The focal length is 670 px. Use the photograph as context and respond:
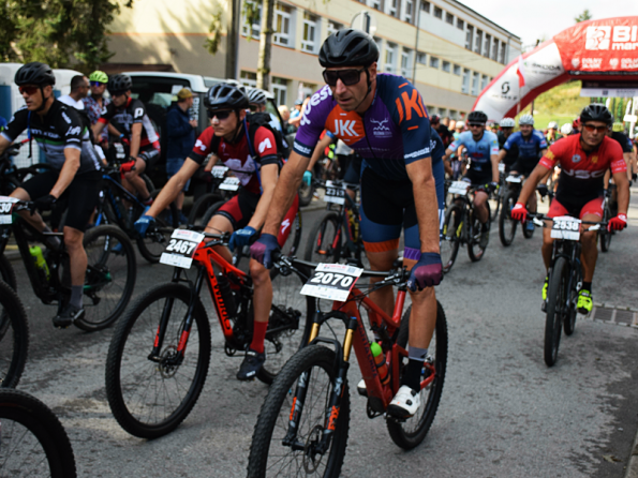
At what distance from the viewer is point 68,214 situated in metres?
5.26

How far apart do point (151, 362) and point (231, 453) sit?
26.0 inches

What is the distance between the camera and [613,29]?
62.7ft

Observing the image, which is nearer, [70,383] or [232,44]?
[70,383]

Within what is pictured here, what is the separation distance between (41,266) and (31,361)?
2.42 feet

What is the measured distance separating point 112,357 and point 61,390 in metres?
1.08

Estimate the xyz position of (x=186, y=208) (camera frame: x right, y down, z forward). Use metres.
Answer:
(-2.44, -0.56, 12.22)

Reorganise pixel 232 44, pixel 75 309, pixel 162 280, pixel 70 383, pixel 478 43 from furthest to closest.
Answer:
pixel 478 43 → pixel 232 44 → pixel 162 280 → pixel 75 309 → pixel 70 383

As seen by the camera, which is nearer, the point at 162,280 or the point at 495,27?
the point at 162,280

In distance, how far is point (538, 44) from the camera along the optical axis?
72.1 ft

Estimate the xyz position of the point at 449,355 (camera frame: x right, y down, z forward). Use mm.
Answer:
(1061, 947, 5528)

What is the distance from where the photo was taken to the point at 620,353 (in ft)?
19.4

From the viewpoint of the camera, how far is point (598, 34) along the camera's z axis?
1921 centimetres

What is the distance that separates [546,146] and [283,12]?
23.9 metres

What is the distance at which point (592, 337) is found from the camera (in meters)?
6.37

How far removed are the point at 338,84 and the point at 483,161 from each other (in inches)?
279

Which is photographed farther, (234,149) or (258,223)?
(234,149)

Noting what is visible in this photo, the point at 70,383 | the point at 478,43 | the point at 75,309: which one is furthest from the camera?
the point at 478,43

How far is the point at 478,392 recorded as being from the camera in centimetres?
477

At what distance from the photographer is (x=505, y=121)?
40.9ft

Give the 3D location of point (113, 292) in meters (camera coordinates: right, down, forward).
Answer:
(-1.82, 0.47, 5.86)

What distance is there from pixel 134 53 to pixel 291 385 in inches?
1194

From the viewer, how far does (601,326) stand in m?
6.74
